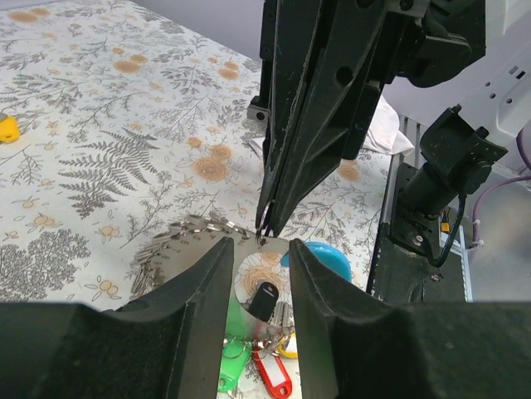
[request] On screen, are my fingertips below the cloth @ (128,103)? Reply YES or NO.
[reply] YES.
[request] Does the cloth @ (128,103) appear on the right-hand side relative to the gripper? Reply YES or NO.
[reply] NO
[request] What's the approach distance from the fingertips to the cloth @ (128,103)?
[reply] Roughly 12.9in ahead of the tips.
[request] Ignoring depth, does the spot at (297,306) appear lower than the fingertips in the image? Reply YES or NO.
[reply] YES.
